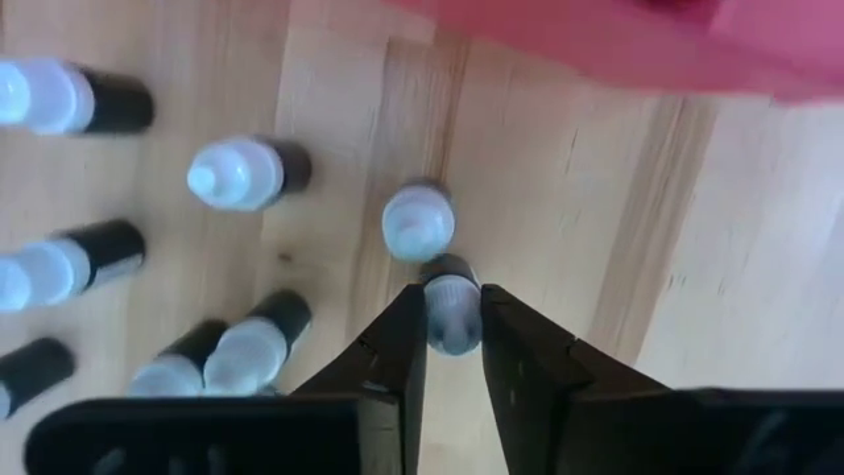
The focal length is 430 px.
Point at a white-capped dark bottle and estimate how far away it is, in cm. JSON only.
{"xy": [62, 98], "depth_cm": 10.3}
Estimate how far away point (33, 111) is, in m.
0.098
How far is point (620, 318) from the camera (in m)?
0.140
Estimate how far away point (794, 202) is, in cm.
13.0
